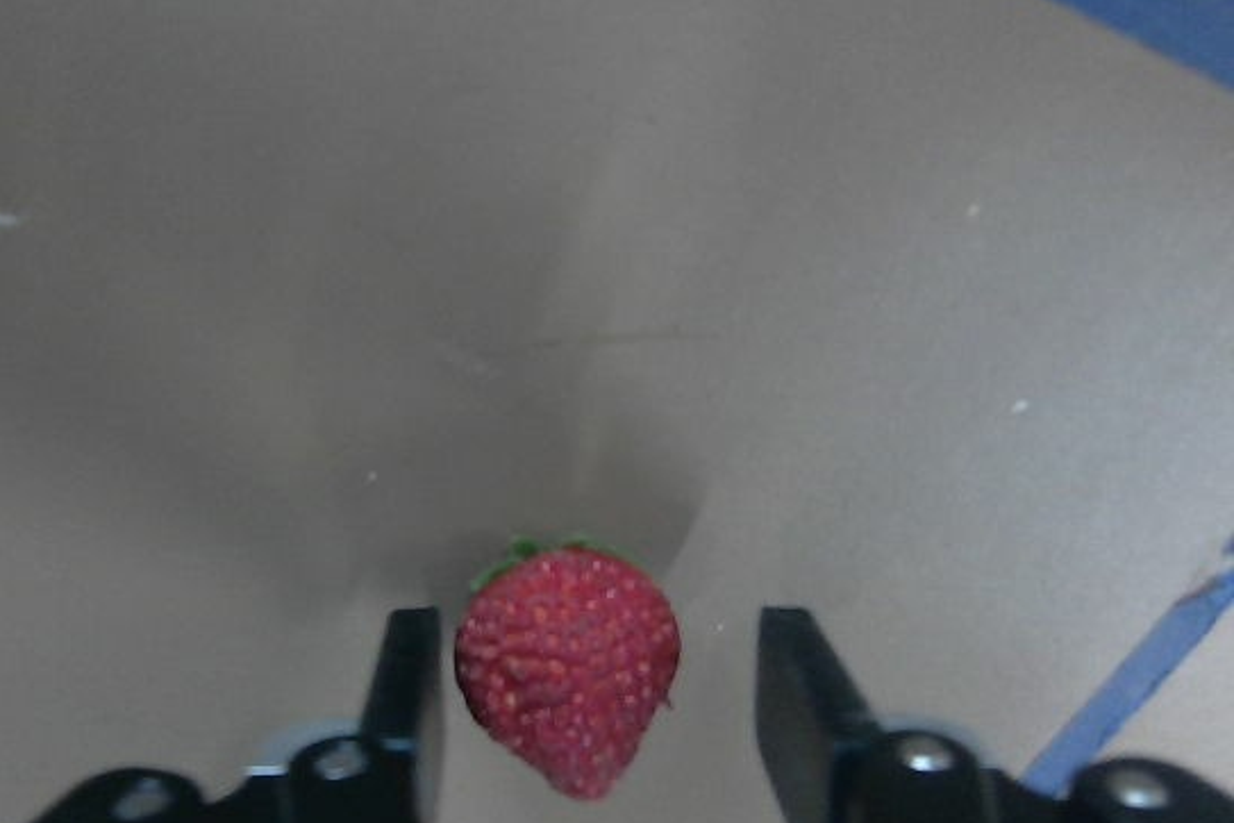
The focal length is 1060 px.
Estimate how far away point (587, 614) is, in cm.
14.0
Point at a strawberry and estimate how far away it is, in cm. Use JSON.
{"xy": [569, 633], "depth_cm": 13.9}
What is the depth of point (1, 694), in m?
0.16
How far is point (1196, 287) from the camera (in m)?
0.14
